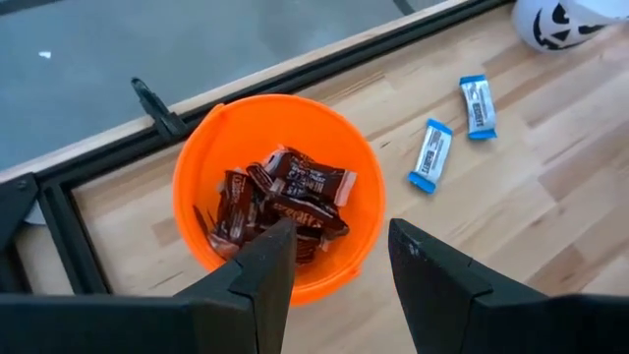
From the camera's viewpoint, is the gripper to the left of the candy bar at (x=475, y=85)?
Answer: yes
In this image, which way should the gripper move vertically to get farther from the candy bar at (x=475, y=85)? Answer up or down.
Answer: down
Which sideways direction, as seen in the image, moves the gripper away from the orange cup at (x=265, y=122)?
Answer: right
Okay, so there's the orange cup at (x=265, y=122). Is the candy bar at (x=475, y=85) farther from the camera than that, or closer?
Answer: farther
